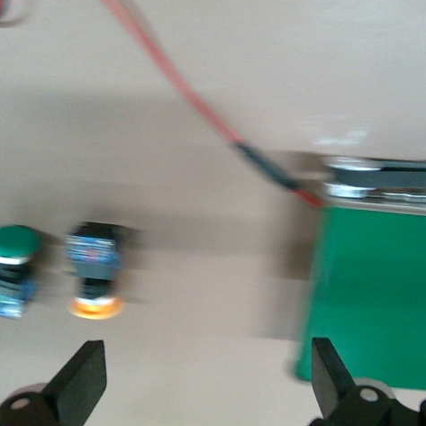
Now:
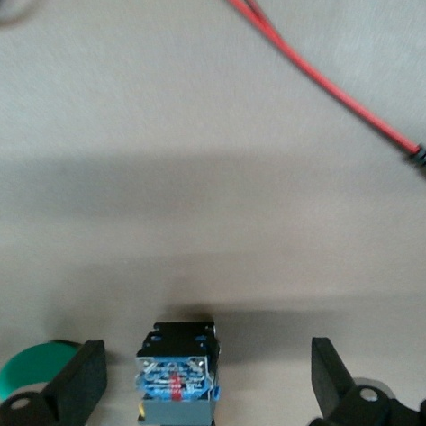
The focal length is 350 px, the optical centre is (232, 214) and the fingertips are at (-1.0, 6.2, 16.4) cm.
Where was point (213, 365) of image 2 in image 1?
[117, 247]
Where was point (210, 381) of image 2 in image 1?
[115, 255]
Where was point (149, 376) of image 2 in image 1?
[75, 247]
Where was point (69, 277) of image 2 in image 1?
[31, 186]
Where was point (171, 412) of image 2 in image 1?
[86, 269]
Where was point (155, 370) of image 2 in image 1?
[79, 244]
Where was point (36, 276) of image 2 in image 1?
[9, 182]
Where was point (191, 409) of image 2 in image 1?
[100, 269]
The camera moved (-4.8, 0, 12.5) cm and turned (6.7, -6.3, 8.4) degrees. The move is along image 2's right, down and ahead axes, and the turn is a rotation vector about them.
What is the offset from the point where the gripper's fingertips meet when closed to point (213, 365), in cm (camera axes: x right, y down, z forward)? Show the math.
In image 1: (117, 247)
Lens distortion: small
Corrected for the turn = (117, 247) rotated by (-6.7, 6.3, -8.4) degrees = (165, 301)
Disparity in y = 301 - 365 = -64 px
Pixels from centre = 301 - 214 = 87 px
Depth = (focal length * move down - pixels from centre * move ahead) / disparity = (350 * 0 - 87 * 12.5) / (-64) = (0 - 1087.5) / (-64) = -1087.5 / (-64) = 17.0 cm
Right of the camera = (x - centre x) * depth / focal length = (213 - 232) * 17.0 / 350 = -0.9 cm
Down from the camera = (y - centre y) * depth / focal length = (365 - 214) * 17.0 / 350 = 7.3 cm
Offset = (right, down, depth) - fingertips = (-0.9, 7.3, 17.0) - (-1.0, 6.2, 16.4) = (0.1, 1.1, 0.6) cm
If I closed now, would that point be between the fingertips? maybe
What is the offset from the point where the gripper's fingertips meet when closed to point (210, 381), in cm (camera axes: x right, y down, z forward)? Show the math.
In image 1: (115, 255)
Lens distortion: small
Corrected for the turn = (115, 255) rotated by (-6.7, 6.3, -8.4) degrees = (164, 309)
Disparity in y = 309 - 381 = -72 px
Pixels from centre = 309 - 214 = 95 px
Depth = (focal length * move down - pixels from centre * move ahead) / disparity = (350 * 0 - 95 * 12.5) / (-72) = (0 - 1187.5) / (-72) = -1187.5 / (-72) = 16.5 cm
Right of the camera = (x - centre x) * depth / focal length = (210 - 232) * 16.5 / 350 = -1.0 cm
Down from the camera = (y - centre y) * depth / focal length = (381 - 214) * 16.5 / 350 = 7.9 cm
Offset = (right, down, depth) - fingertips = (-1.0, 7.9, 16.5) - (-1.0, 6.2, 16.4) = (0.0, 1.7, 0.1) cm
If I closed now, would that point be between the fingertips? maybe
